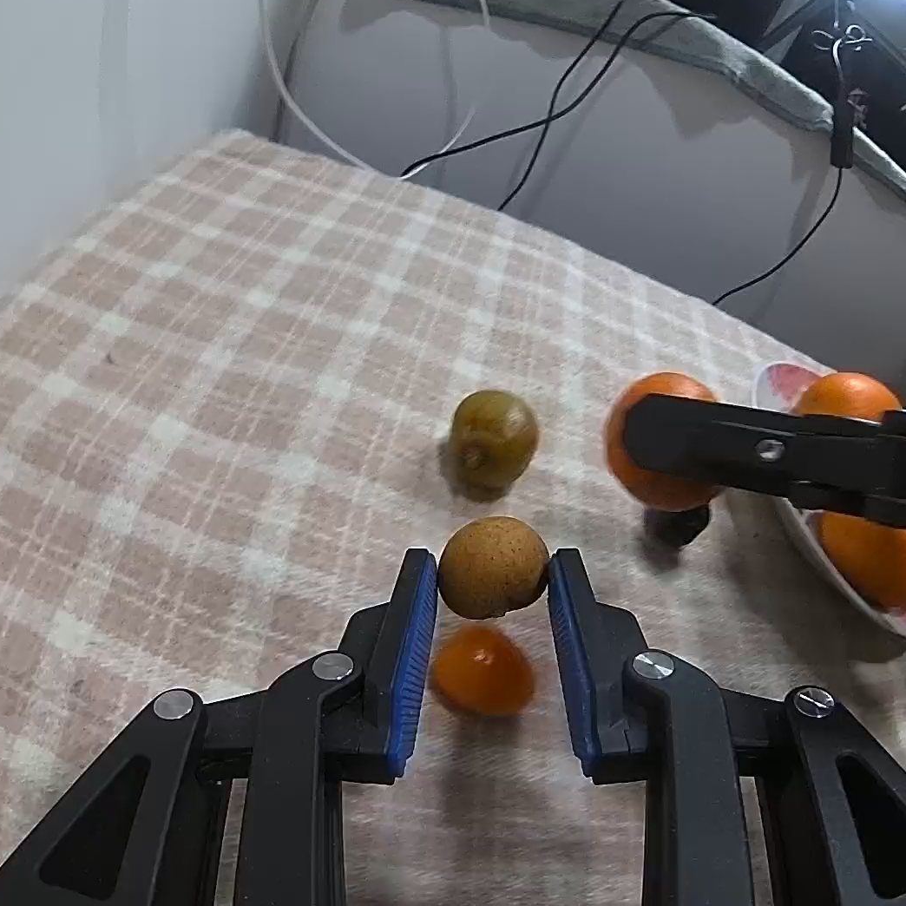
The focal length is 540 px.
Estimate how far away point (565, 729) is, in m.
0.14
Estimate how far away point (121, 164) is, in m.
0.21
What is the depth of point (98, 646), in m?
0.10
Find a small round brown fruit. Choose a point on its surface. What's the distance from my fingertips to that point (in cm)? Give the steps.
Where the fingertips would meet: at (492, 567), depth ≈ 13.1 cm
Small round brown fruit: at (495, 557), depth ≈ 11.9 cm
Ahead = object depth - fingertip depth = 11.9 - 13.1 = -1.2 cm
Right of the fingertips ≈ 0.1 cm
Down from the fingertips ≈ -0.6 cm
Distance = sqrt(ahead^2 + right^2 + down^2) = sqrt((-1.2)^2 + 0.1^2 + (-0.6)^2) = 1.3 cm
